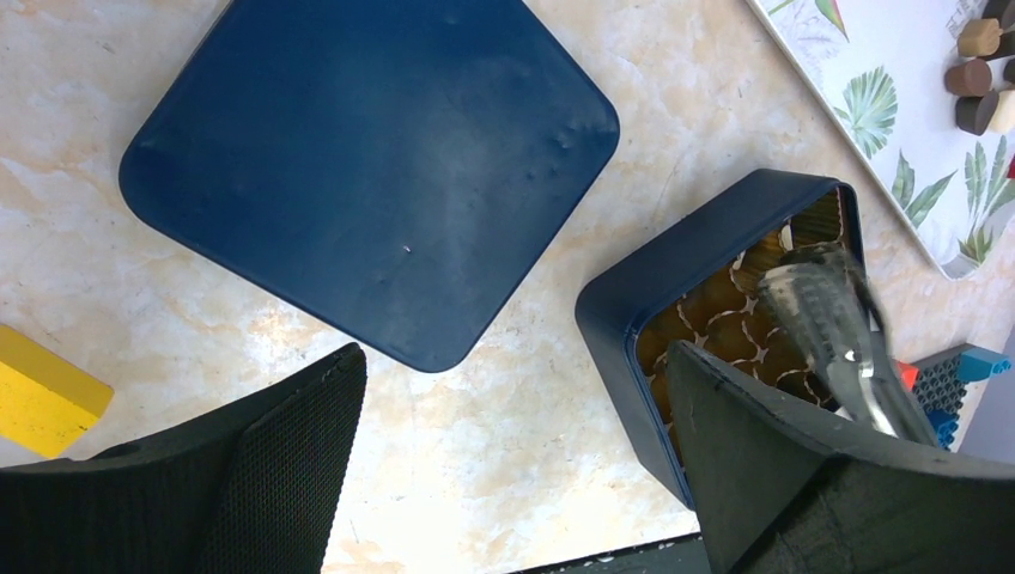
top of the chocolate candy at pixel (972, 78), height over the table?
1.0 inches.

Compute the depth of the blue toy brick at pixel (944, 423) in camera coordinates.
21.4 inches.

